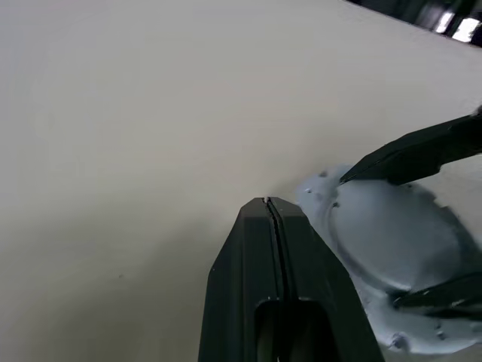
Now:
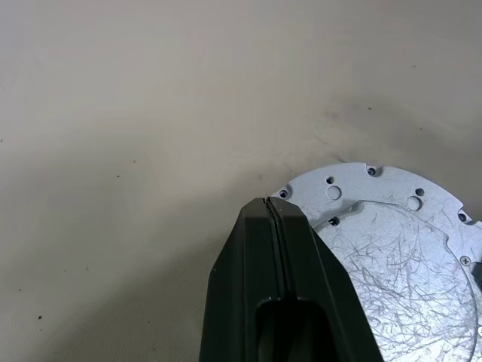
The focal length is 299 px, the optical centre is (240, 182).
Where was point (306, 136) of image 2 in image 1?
hidden
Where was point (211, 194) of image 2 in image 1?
hidden
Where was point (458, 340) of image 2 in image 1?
out of view
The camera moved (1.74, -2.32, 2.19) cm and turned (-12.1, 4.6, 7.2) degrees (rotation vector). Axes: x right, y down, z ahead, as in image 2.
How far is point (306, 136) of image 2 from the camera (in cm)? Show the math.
Same point in image 1: hidden, so can't triangulate
Estimated depth ≈ 17.5 cm
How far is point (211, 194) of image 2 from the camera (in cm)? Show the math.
Same point in image 1: hidden, so can't triangulate
Estimated depth ≈ 14.9 cm
